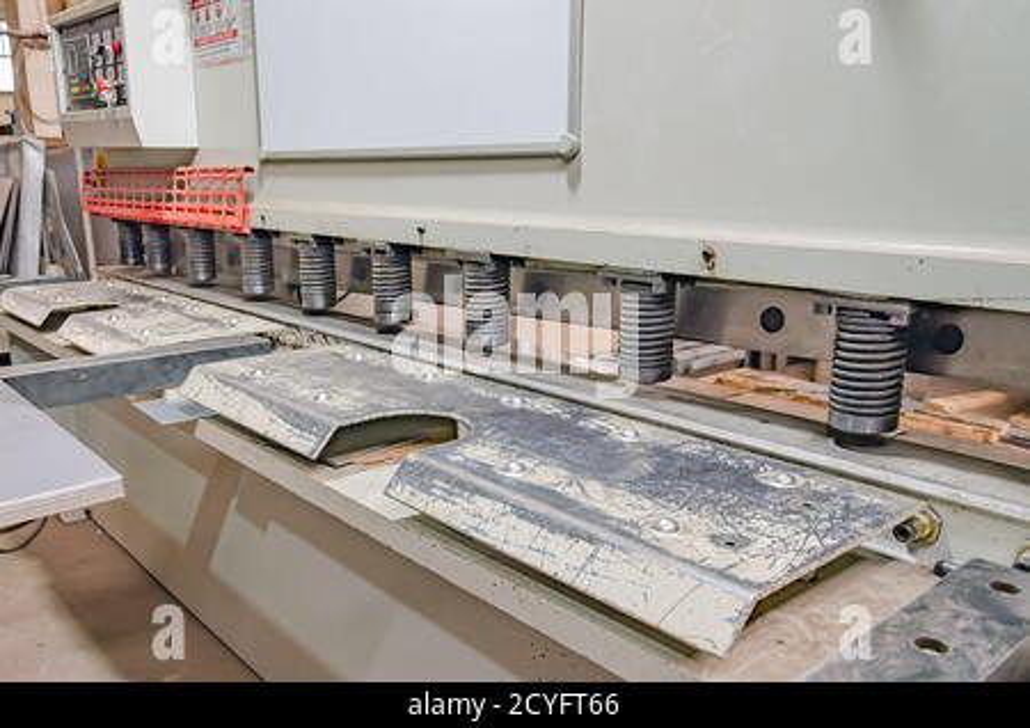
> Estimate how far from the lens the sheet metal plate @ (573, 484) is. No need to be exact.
56 in.
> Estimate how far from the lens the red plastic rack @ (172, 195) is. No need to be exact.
106 in.
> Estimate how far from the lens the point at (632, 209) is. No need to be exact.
67 in.
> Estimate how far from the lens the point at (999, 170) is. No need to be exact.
53 in.
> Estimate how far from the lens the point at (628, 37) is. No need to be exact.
65 in.
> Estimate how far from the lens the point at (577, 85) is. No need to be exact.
68 in.
